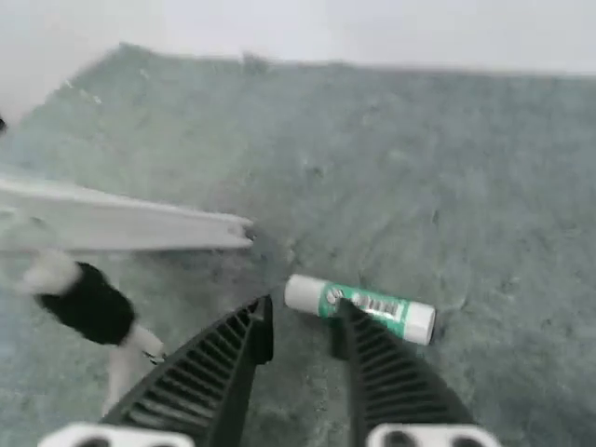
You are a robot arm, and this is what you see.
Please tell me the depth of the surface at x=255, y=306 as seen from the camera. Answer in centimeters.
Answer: 12.7 cm
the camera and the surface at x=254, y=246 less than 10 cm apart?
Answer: nope
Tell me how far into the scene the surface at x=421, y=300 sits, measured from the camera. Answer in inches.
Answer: 9.8 in
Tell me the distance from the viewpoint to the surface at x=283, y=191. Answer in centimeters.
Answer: 32.7 cm
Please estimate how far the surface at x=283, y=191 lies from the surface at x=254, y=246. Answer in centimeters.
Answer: 5.2 cm
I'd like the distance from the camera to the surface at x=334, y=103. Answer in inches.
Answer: 14.9 in
